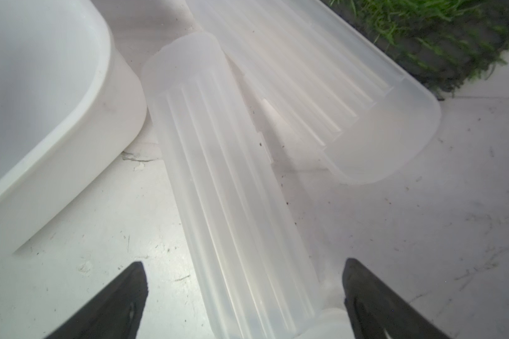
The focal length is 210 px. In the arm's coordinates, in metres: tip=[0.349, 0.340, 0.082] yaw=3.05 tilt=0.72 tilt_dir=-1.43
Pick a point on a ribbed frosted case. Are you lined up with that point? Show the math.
Ribbed frosted case: at (254, 268)
Going straight down, the gripper lands at: (258, 247)
Offset right in the image ≈ -0.004 m
Offset up in the image ≈ -0.013 m
Image right, in the arm's axes = (cos(yaw), sin(yaw)) = (cos(3.05), sin(3.05)) = (-0.996, 0.091)
Image up, in the arm's axes = (-sin(yaw), cos(yaw)) = (-0.091, -0.996)
Move = offset right × image right + offset up × image up = -0.004 × (-0.996, 0.091) + (-0.013) × (-0.091, -0.996) = (0.005, 0.013) m
New position = tip + move = (0.349, 0.340) + (0.005, 0.013) = (0.354, 0.353) m
Length of the move = √(0.005² + 0.013²) = 0.014 m
Lined up (within 0.02 m)? 0.014 < 0.02, so yes
